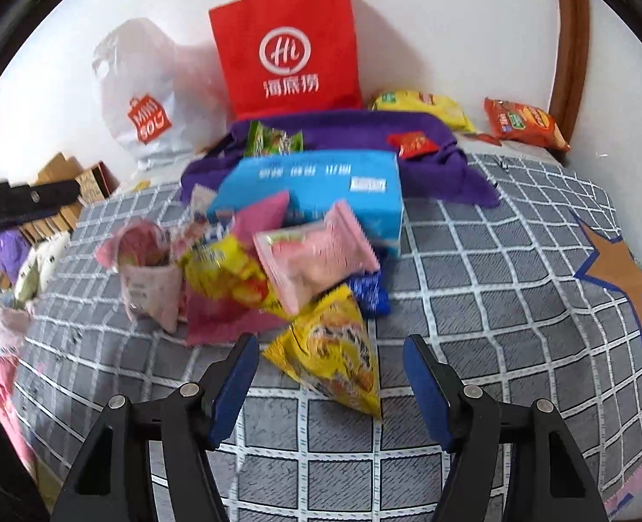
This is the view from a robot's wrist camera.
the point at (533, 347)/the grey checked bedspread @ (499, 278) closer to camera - The point at (533, 347).
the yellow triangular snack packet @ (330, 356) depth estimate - 10.7 centimetres.
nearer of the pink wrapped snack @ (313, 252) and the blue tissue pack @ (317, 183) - The pink wrapped snack.
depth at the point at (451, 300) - 17.9 centimetres.
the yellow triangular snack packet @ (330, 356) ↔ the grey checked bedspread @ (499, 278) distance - 16.3 centimetres.
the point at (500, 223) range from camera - 22.3 centimetres.
